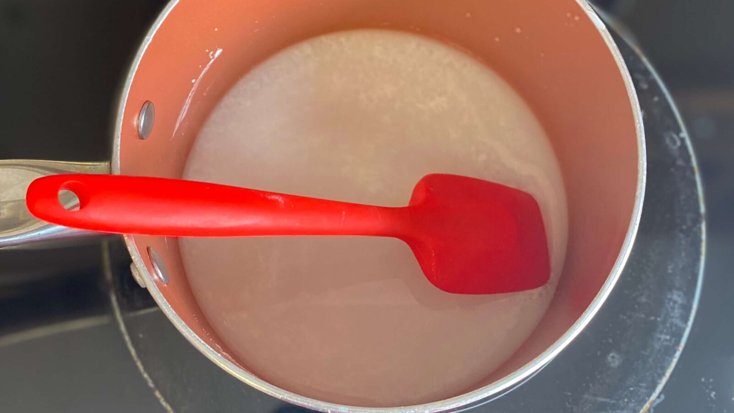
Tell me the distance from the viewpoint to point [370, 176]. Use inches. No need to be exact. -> 16 inches.
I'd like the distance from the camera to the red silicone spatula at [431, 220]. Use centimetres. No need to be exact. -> 38 centimetres.
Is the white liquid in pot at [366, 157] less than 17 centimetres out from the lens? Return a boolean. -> False
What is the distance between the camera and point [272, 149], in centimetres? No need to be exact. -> 41 centimetres.
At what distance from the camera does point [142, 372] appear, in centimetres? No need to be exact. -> 40 centimetres.
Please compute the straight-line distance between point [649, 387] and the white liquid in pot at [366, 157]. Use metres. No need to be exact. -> 0.13 metres.
